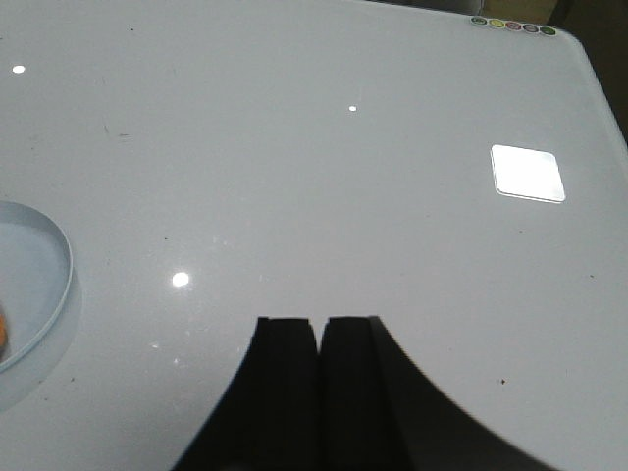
Operator: Give me the range from the camera to the spot at (105, 74). (Unit: centimeters) Leave out the unit.
Robot: 61.4
Operator: Along the optical axis, what's the offset from the spot at (322, 350) to the spot at (246, 221)? (Unit: centimeters) Leave out the unit.
Robot: 38.5
Operator: Distance, the spot at (380, 102) to the spot at (105, 74)? (Unit: centimeters) Leave out the unit.
Robot: 35.2
Operator: whats closer to the camera the spot at (380, 102) or the spot at (528, 457)
Robot: spot at (528, 457)
